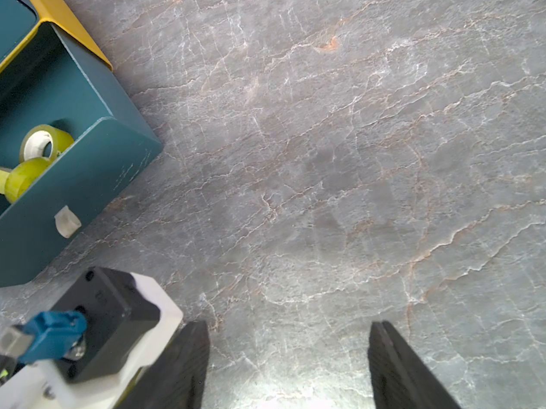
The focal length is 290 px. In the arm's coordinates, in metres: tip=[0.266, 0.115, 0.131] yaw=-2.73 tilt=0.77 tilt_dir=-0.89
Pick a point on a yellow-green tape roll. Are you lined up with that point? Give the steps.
Yellow-green tape roll: pixel (30, 169)
Where the gripper would land, going straight down: (328, 299)
Error right in the picture ≈ -0.245 m
Error up in the picture ≈ 0.094 m
Picture right, in the arm's axes = (cos(yaw), sin(yaw)) = (cos(-2.73), sin(-2.73)) = (-0.916, -0.400)
Picture up, in the arm's axes = (-sin(yaw), cos(yaw)) = (0.400, -0.916)
Move = error right × picture right + error up × picture up = -0.245 × (-0.916, -0.400) + 0.094 × (0.400, -0.916) = (0.262, 0.012) m
Goal = tip + move = (0.266, 0.115) + (0.262, 0.012) = (0.528, 0.127) m
Length of the move = √(0.262² + 0.012²) = 0.262 m
Lined up (within 0.02 m)? 0.262 ≥ 0.02, so no
